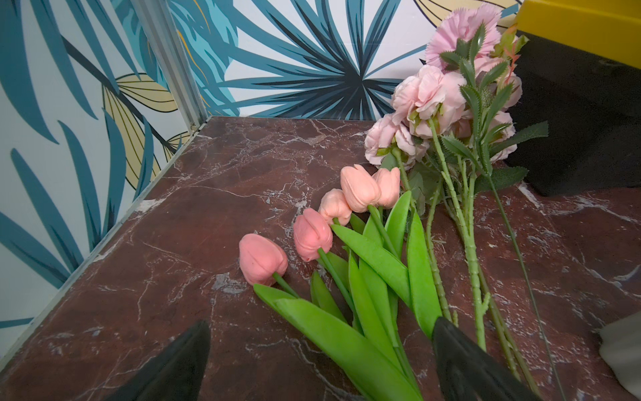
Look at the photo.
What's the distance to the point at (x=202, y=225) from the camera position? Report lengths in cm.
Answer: It's roughly 24.7 cm from the lens.
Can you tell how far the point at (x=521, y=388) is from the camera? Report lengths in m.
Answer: Around 0.060 m.
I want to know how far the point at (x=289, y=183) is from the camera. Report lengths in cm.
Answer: Depth: 29.1 cm.
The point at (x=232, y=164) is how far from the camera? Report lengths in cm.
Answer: I'd say 31.9 cm.
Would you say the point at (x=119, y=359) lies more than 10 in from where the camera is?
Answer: no
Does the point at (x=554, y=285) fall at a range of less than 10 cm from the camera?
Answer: no
